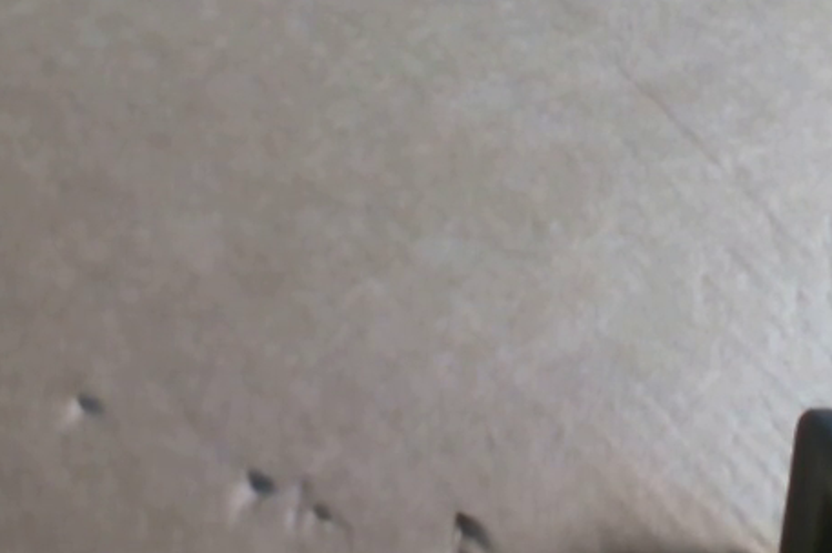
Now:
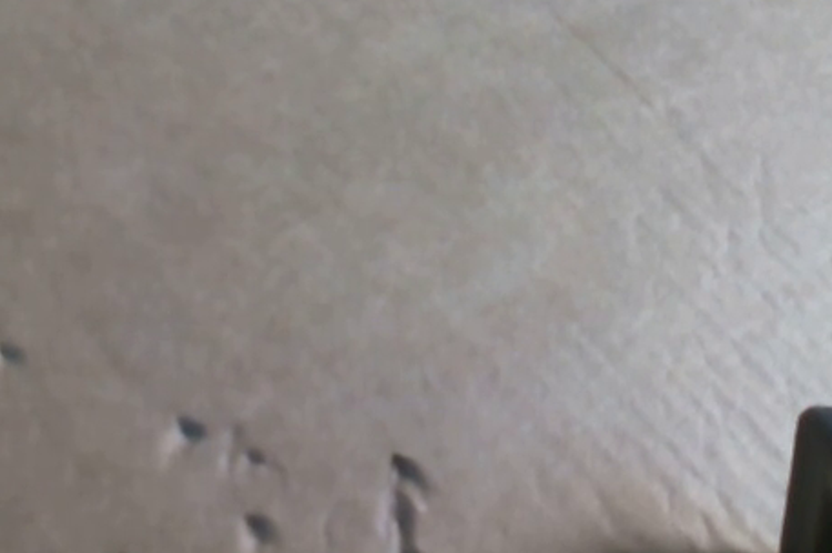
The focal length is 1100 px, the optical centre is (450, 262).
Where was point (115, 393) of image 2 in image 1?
[188, 446]
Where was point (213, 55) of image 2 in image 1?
[289, 111]
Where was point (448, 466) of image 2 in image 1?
[512, 527]
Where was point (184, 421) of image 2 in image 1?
[254, 475]
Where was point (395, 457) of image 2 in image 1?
[459, 516]
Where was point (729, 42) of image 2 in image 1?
[797, 101]
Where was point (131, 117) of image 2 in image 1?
[210, 172]
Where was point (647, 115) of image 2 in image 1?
[714, 174]
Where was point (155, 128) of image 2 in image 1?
[232, 183]
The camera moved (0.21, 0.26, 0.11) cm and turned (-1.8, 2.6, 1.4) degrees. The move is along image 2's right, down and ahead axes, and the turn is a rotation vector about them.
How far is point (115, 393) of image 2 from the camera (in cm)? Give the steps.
In image 1: (188, 446)
Lens distortion: small
Corrected for the turn = (188, 446) rotated by (1.8, -2.6, -1.4) degrees = (140, 420)
Shift in y = 420 - 393 = 27 px
Pixels from centre = 420 - 262 = 158 px
Depth = (focal length × move down - pixels from centre × move ahead) / shift = (1100 × 0.26 - 158 × 0.11) / 27 = (286 - 17.38) / 27 = 268.62 / 27 = 9.9 cm
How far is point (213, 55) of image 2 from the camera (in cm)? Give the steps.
In image 1: (289, 111)
Lens distortion: small
Corrected for the turn = (289, 111) rotated by (1.8, -2.6, -1.4) degrees = (233, 79)
Shift in y = 79 - 55 = 24 px
Pixels from centre = 79 - 262 = -183 px
Depth = (focal length × move down - pixels from centre × move ahead) / shift = (1100 × 0.26 - (-183) × 0.11) / 24 = (286 - (-20.13)) / 24 = 306.13 / 24 = 12.8 cm
